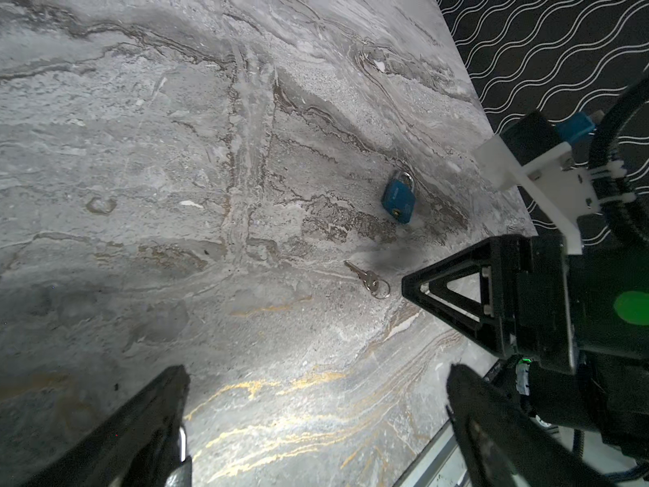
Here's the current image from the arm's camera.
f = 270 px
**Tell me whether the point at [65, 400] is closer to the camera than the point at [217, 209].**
Yes.

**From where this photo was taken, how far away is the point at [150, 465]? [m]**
0.081 metres.

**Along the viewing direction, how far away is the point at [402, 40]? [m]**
0.434 metres.

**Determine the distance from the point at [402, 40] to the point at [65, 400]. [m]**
0.551 metres.

